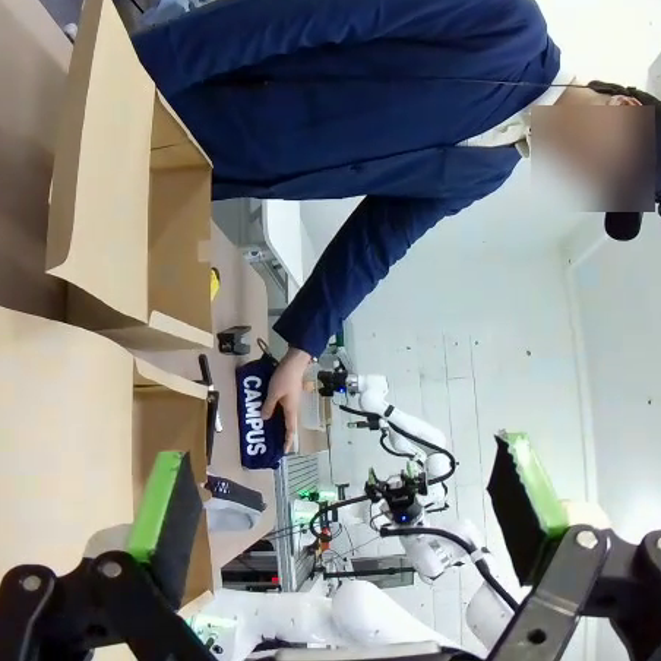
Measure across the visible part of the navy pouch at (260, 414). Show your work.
Real size ≈ 21.1 cm
Edges: (257, 360), (264, 468)
Size in the image = √((264 − 257)² + (468 − 360)²) = 108 px
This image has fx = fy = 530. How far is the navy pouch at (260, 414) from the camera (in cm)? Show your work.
Depth = focal length × real size / size in the image = 530 × 21.1 / 108 = 103.5 cm
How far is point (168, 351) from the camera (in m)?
0.650
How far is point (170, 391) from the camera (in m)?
0.538
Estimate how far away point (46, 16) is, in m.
0.412
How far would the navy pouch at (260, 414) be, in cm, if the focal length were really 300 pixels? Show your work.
Depth = focal length × real size / size in the image = 300 × 21.1 / 108 = 58.6 cm
